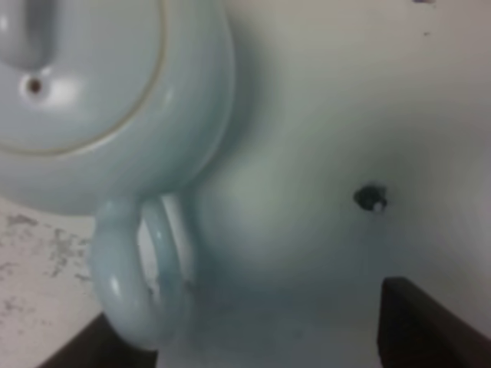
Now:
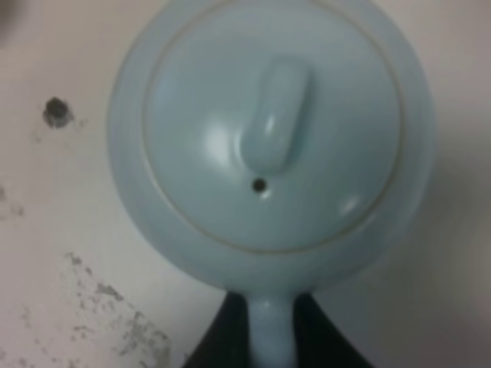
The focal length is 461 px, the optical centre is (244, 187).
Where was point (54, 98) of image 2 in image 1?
out of view
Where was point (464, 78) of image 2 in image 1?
out of view
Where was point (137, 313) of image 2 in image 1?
[58, 231]
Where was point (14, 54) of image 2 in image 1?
out of view
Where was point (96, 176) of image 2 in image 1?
out of view
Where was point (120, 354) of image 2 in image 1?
[56, 278]
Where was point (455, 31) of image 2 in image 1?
out of view
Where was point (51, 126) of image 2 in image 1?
out of view
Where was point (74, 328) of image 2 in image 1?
[0, 270]
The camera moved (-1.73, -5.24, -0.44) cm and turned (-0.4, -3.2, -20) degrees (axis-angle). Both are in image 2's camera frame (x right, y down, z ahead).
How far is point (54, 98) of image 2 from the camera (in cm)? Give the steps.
Match in image 1: out of view, so can't triangulate
Depth ~ 17.3 cm
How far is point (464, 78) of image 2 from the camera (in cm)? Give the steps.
Match in image 1: out of view, so can't triangulate
Depth ~ 16.7 cm
